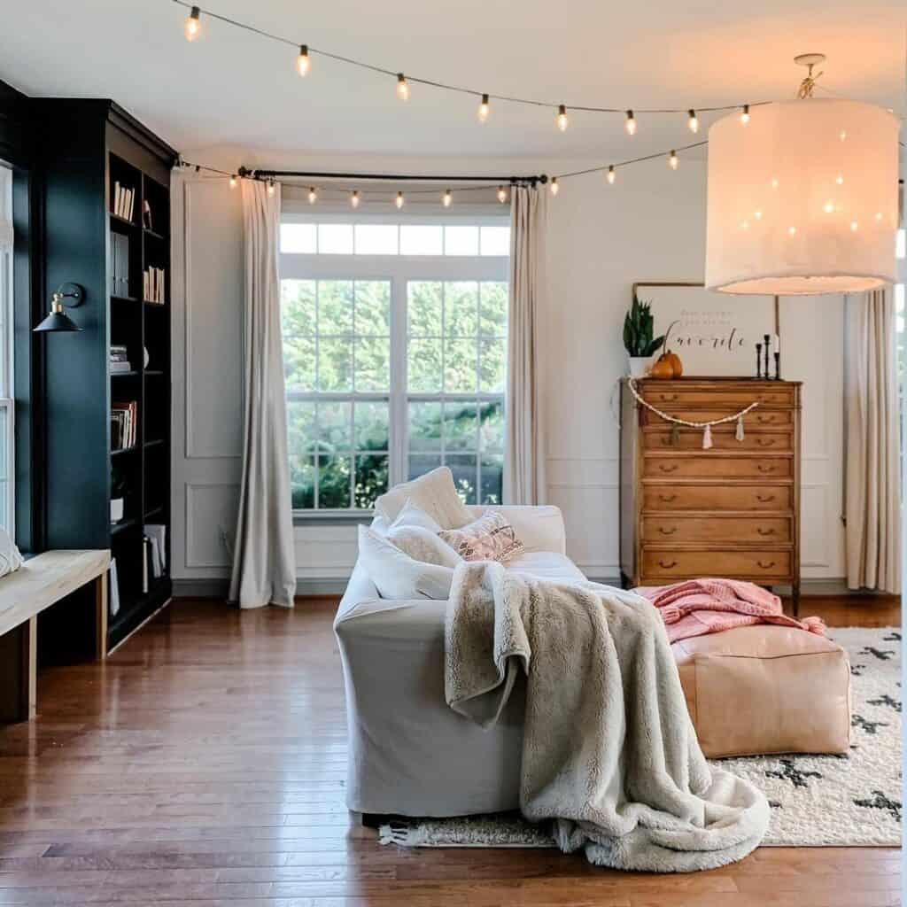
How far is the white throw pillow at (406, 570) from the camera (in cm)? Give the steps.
Edge pixels: (358, 550), (448, 596)
Physical size ≈ 32.1 cm
Size in the image = √((448 - 358)² + (596 - 550)²) = 101 px
Focal length ≈ 1030 px
Distance from the camera = focal length · physical size / size in the image = 1030 · 32.1 / 101 = 327.4 cm
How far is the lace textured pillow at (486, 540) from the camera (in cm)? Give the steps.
Edge pixels: (441, 536), (517, 536)
Physical size ≈ 35.8 cm
Size in the image = 517 - 441 = 76 px
Distance from the camera = focal length · physical size / size in the image = 1030 · 35.8 / 76 = 485.2 cm
